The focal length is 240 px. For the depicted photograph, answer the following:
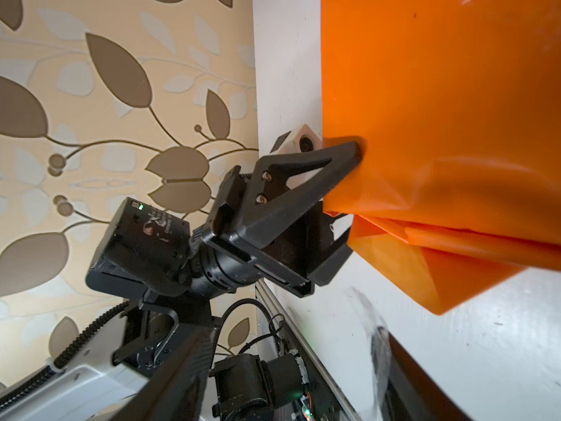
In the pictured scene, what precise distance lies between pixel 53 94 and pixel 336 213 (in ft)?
2.02

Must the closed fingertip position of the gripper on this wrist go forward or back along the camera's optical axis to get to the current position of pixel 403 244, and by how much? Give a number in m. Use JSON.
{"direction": "forward", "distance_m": 0.028}

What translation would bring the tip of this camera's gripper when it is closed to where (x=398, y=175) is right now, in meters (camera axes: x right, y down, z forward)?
(0.052, -0.064, 0.013)

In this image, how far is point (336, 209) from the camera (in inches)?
6.04

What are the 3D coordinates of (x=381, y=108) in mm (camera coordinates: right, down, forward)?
(50, -47, 112)

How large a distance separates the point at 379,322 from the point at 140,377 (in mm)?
235

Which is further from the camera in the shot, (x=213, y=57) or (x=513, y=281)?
(x=213, y=57)

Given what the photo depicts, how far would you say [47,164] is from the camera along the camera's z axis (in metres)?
0.49

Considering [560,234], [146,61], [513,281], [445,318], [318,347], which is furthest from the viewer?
[146,61]

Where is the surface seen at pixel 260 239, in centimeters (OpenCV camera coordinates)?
(-1.1, 1.6, 14.5)

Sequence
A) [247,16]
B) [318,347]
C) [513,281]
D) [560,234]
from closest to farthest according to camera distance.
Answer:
[560,234]
[513,281]
[318,347]
[247,16]

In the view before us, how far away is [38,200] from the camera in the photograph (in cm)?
49.7

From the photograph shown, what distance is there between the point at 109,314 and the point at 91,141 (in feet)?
1.34

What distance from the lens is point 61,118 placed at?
489 mm

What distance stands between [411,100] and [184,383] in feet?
0.42

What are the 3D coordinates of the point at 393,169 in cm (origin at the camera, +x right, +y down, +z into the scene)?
(5.5, -1.9, 11.0)

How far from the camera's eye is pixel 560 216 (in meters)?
0.06

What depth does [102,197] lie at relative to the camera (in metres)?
0.54

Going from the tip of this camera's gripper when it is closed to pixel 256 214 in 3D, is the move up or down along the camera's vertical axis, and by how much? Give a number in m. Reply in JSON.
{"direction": "up", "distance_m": 0.046}

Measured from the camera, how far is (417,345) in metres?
0.20

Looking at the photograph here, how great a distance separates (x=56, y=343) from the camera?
548mm

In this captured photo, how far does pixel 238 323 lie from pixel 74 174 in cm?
53.5

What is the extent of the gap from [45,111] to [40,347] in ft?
1.52

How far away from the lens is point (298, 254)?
0.17 metres

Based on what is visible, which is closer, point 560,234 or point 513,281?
point 560,234

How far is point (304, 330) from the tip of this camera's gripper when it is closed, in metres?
0.35

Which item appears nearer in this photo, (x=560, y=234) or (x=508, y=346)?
(x=560, y=234)
